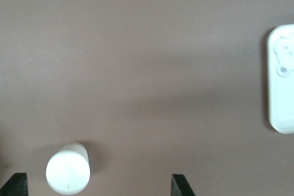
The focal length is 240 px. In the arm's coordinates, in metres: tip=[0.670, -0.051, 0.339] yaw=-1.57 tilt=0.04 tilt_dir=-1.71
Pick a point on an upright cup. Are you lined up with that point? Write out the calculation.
Upright cup: pixel (67, 169)
Going straight down, the gripper lands at: (103, 109)
Error right in the picture ≈ -0.066 m
Error up in the picture ≈ -0.093 m
Picture right, in the arm's axes = (cos(yaw), sin(yaw)) = (cos(-1.57), sin(-1.57)) = (0.001, -1.000)
Picture up, in the arm's axes = (-sin(yaw), cos(yaw)) = (1.000, 0.001)
Move = error right × picture right + error up × picture up = -0.066 × (0.001, -1.000) + (-0.093) × (1.000, 0.001) = (-0.093, 0.066) m
Goal = tip + move = (0.670, -0.051) + (-0.093, 0.066) = (0.577, 0.015) m
Distance to move = √((-0.093)² + 0.066²) = 0.114 m
Lined up (within 0.02 m)? 0.114 ≥ 0.02, so no
